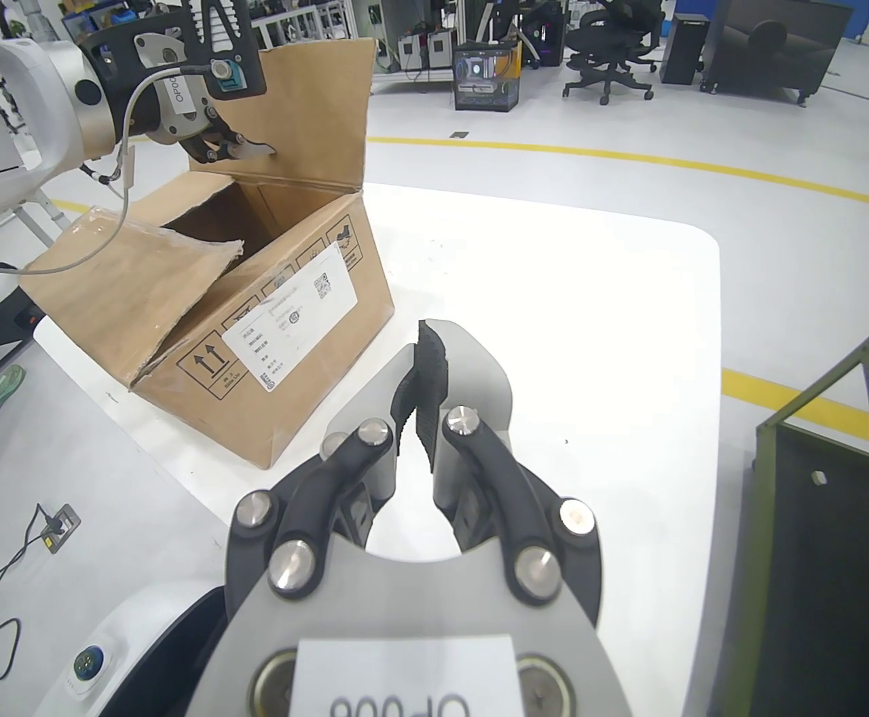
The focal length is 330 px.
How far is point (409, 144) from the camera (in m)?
2.268
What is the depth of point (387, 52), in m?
2.859
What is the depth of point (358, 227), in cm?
30.6
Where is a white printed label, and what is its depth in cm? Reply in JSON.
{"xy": [451, 675], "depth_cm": 4.7}
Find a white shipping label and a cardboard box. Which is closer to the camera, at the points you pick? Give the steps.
White shipping label: pixel (279, 332), depth ~ 27.2 cm
Cardboard box: pixel (155, 307), depth ~ 22.2 cm
Comparison: 22.2 < 27.2
Closer: cardboard box
